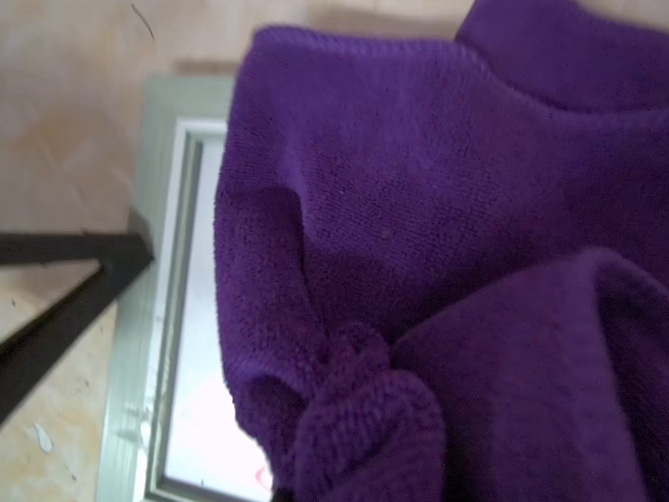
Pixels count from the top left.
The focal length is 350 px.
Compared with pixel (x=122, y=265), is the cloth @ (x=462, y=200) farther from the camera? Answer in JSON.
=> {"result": false}
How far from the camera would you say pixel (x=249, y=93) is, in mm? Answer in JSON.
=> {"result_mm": 118}
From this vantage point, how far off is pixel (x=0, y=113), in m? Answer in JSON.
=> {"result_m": 0.204}
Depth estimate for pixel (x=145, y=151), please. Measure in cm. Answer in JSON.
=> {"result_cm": 16.7}
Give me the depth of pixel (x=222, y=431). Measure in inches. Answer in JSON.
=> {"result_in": 6.3}
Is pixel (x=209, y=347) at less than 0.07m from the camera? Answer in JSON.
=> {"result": false}
